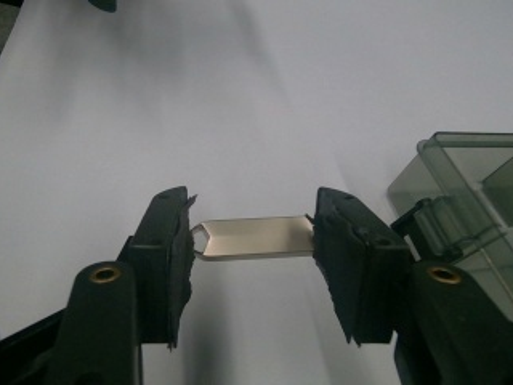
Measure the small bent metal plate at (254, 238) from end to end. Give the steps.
Physical size ~ 3.1 cm
Opposite edges: (195, 241), (311, 235)
Size in pixels = sqrt((311 - 195)**2 + (241 - 235)**2) = 116 px
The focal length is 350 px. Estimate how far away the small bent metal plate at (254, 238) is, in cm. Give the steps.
Depth = focal length * physical size / size in pixels = 350 * 3.1 / 116 = 9.4 cm
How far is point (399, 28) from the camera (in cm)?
30.8
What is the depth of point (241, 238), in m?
0.090
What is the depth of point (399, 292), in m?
0.069
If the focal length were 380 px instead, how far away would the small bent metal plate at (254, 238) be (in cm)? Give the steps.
Depth = focal length * physical size / size in pixels = 380 * 3.1 / 116 = 10.2 cm
